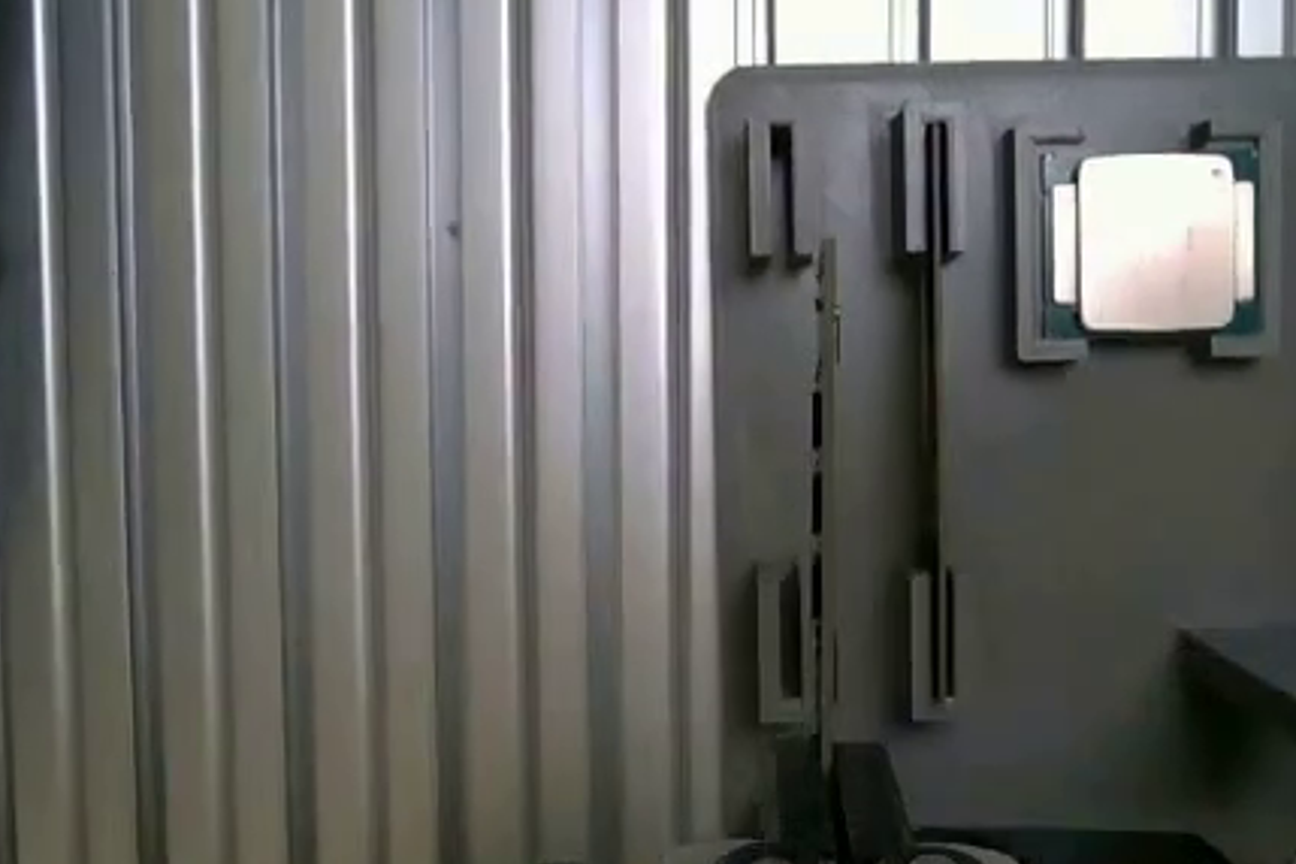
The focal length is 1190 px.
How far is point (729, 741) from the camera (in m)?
0.31
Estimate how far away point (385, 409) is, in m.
0.31
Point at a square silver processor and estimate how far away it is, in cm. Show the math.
Location: (1155, 231)
Edges: (1055, 243), (1255, 243)
Apparent span = 1255 − 1055 = 200 px
Real span ≈ 4.9 cm
Distance from the camera = focal length × real span ÷ apparent span = 1190 × 4.9 ÷ 200 = 29.2 cm
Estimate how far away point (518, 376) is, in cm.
30.8
